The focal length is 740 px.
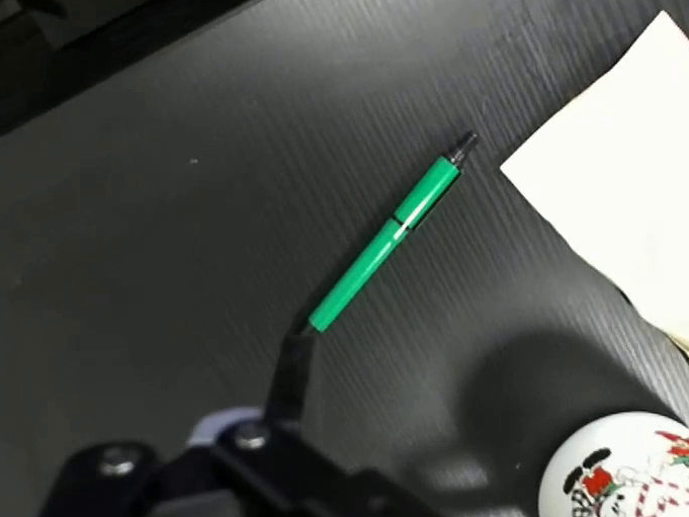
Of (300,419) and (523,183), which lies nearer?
(300,419)

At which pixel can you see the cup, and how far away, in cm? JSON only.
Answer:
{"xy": [639, 475], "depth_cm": 32.9}

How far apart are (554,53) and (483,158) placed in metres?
0.057

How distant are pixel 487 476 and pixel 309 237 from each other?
0.524ft

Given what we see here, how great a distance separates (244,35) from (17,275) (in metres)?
0.152

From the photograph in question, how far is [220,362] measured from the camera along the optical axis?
366 mm

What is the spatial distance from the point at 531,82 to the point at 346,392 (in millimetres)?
174

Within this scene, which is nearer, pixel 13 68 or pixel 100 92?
pixel 100 92

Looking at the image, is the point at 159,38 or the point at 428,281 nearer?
the point at 428,281

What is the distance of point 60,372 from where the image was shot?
14.36 inches

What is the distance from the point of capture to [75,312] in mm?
357

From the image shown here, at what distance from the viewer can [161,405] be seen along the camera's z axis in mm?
371

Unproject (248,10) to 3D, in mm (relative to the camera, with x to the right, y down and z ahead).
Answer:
(-42, -108, 329)

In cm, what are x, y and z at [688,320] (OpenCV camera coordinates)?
(17.0, 3.0, 35.8)

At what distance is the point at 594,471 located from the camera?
0.348 m

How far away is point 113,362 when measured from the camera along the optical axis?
36.4 cm

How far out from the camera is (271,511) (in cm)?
10.0

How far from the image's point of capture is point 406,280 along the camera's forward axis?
361 millimetres
